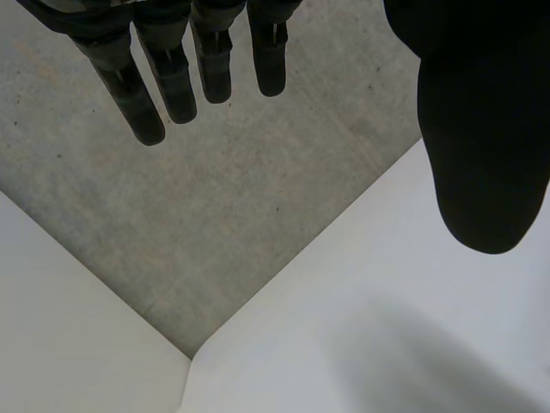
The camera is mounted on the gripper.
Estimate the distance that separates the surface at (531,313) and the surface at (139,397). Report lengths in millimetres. In the real scene, the surface at (531,313) and the surface at (139,397) are separated by 528mm, point to point.
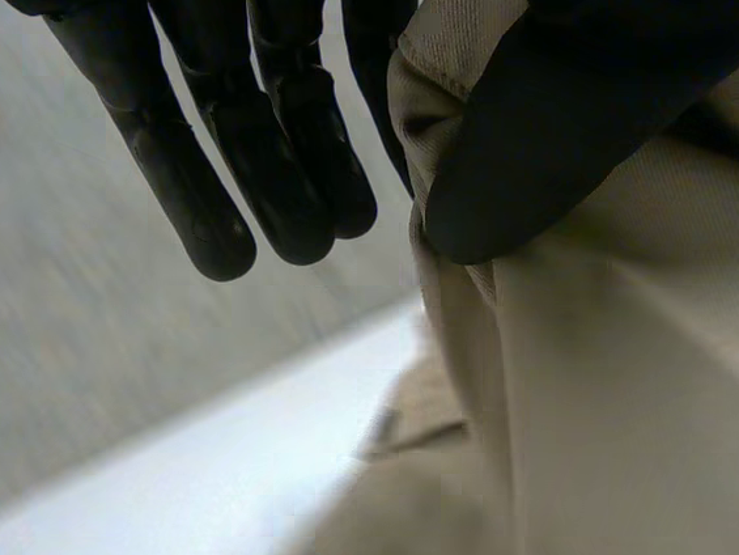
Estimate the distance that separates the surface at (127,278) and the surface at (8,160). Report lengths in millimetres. In the real scene, the surface at (127,278) and the surface at (8,160) are separated by 178mm, point to point.
